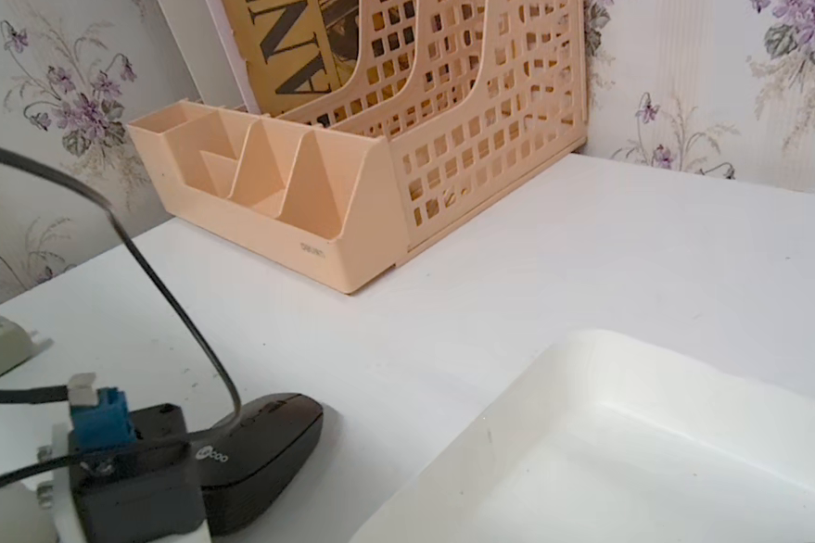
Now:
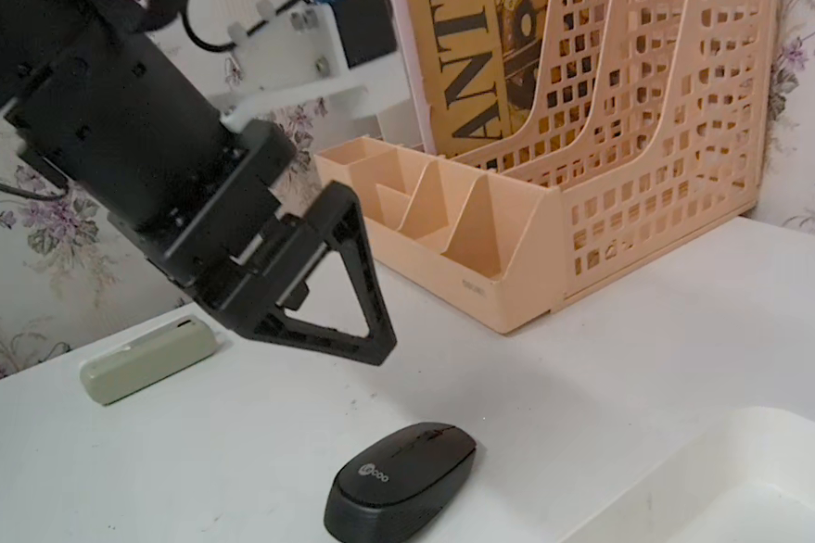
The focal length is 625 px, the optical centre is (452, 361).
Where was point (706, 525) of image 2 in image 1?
[547, 450]
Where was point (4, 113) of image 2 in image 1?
moved
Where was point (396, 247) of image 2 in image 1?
[228, 216]
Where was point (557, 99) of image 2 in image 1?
[383, 47]
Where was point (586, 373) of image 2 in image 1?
[432, 322]
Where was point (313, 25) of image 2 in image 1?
moved
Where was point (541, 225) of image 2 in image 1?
[371, 178]
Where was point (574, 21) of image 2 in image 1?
out of view
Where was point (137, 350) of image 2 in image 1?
out of view
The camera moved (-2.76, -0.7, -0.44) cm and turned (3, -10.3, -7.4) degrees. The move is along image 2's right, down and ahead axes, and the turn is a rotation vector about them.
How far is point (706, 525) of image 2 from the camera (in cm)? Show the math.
In image 1: (547, 450)
Lens distortion: small, but non-square pixels can throw off triangulation
Depth by eye ≈ 31.4 cm
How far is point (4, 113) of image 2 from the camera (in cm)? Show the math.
In image 1: it moved, so can't triangulate
Depth by eye ≈ 20.4 cm
